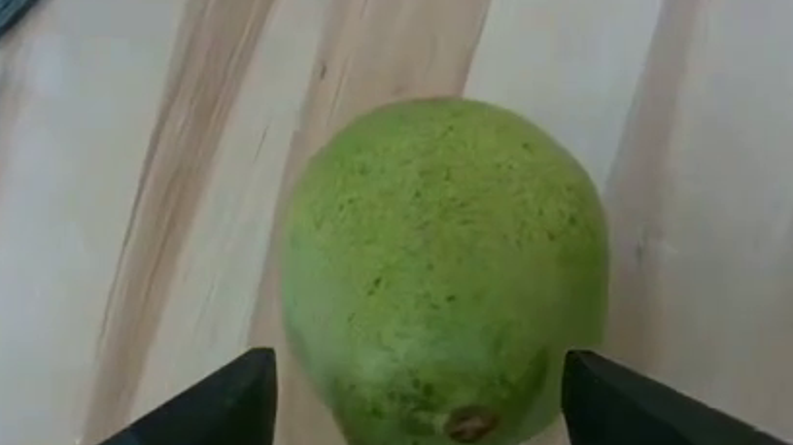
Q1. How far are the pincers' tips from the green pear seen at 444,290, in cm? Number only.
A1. 2.0

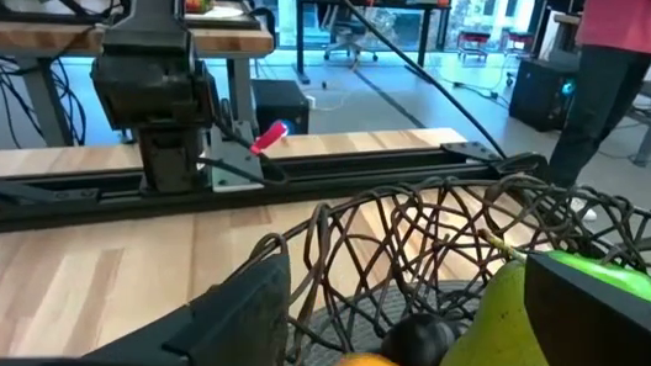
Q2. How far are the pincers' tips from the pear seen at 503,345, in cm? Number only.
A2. 5.7

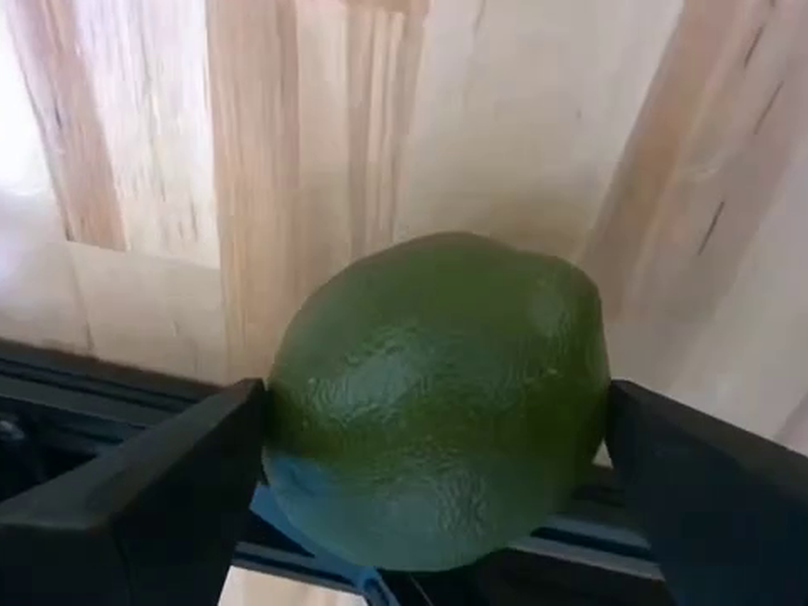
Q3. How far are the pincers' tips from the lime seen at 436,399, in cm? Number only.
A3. 2.4

